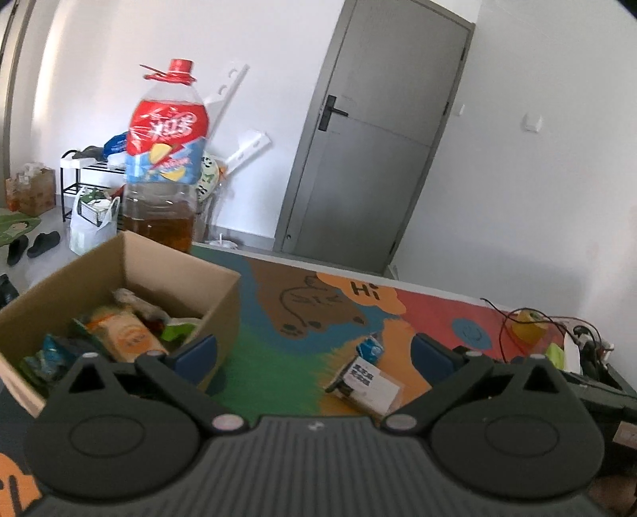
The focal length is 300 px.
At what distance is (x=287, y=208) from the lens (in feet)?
6.398

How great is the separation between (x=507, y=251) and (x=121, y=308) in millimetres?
1317

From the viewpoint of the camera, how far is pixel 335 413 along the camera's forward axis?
0.284 meters

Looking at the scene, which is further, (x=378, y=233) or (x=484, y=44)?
(x=378, y=233)

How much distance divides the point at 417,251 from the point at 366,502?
1.942m

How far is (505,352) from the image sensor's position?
460 millimetres

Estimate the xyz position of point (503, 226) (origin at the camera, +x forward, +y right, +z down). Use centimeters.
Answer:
(111.8, 83.9, -17.5)

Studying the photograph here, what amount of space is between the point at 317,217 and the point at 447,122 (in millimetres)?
1125

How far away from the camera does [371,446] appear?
51 millimetres

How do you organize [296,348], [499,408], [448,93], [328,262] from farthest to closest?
[328,262], [448,93], [296,348], [499,408]

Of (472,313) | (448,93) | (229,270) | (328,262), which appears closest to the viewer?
(229,270)

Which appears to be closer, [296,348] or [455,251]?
[296,348]

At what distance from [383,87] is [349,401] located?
1.844 m

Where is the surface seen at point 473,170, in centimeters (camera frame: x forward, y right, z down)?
(137.7, 85.7, -51.6)

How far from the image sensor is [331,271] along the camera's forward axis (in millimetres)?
545

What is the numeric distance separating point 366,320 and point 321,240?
167.9 cm

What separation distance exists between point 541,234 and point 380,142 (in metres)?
1.195

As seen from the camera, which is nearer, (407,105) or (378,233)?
(407,105)

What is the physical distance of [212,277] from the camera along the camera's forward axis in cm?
28.0

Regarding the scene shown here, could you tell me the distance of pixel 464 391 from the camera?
0.070m

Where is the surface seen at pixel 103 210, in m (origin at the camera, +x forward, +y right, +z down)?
(1.337, -1.195, -0.309)

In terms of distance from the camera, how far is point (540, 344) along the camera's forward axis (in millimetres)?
519

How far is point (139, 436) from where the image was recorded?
4.8cm
